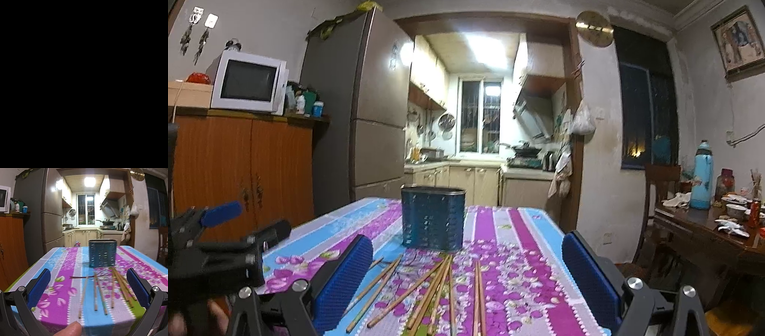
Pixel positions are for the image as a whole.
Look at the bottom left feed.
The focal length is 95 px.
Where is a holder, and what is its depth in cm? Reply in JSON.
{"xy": [102, 254], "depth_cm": 46.6}
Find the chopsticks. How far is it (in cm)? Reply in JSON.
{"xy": [102, 295], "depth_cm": 27.2}
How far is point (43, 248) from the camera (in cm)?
100.1
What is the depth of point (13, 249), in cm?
71.3
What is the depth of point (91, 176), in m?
2.205
